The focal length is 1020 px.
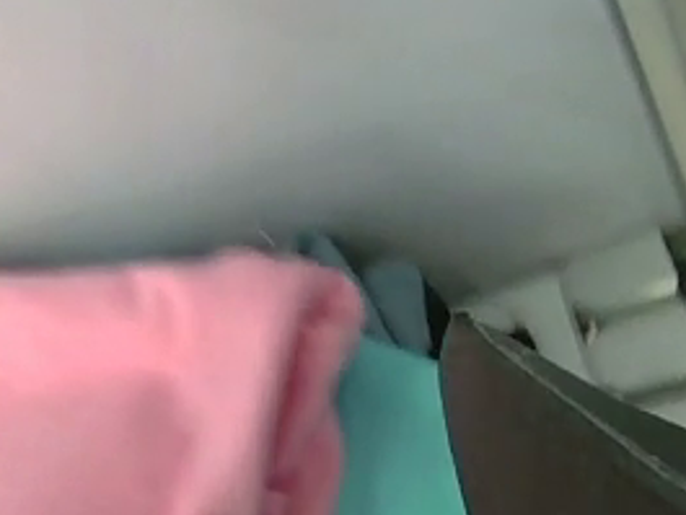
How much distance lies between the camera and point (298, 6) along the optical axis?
24.3 cm

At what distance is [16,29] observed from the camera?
0.23m

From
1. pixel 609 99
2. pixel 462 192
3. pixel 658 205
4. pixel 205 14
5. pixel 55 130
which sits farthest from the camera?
pixel 658 205

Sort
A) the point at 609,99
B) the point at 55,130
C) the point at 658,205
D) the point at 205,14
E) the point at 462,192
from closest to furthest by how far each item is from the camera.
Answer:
the point at 205,14
the point at 55,130
the point at 609,99
the point at 462,192
the point at 658,205

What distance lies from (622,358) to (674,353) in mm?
16

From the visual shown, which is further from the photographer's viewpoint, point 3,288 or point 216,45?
point 3,288

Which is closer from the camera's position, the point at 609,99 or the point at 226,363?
the point at 226,363

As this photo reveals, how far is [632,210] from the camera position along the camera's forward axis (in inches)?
13.79

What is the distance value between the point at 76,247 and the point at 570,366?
0.16 metres

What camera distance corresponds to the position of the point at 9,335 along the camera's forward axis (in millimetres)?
265

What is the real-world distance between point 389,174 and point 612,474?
8.45 inches

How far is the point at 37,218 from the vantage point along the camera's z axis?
29.8cm

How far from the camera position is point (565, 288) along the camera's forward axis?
14.43 inches

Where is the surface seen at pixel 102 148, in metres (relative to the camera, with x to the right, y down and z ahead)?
(-0.067, -0.030, 0.275)

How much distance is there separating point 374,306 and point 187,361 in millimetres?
83

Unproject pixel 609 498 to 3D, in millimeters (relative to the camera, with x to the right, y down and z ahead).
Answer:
(24, 22, 102)

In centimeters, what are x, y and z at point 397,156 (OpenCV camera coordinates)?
(1.5, -3.0, 30.3)

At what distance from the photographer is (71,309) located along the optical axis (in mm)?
265

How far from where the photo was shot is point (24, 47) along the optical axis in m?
0.24

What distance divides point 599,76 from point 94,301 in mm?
149

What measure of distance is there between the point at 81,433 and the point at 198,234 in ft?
0.31

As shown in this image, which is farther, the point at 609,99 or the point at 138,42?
the point at 609,99

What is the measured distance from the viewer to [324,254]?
1.045 feet
